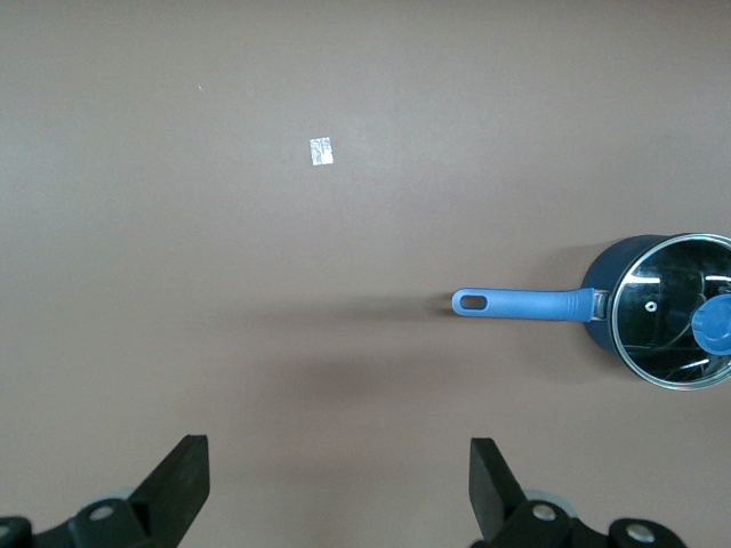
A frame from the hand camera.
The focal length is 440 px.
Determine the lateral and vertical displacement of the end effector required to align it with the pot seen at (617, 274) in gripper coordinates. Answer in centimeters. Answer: It's 27.8 centimeters right and 3.9 centimeters up.
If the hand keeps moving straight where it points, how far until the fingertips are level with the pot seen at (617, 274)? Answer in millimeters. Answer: 317 millimeters.
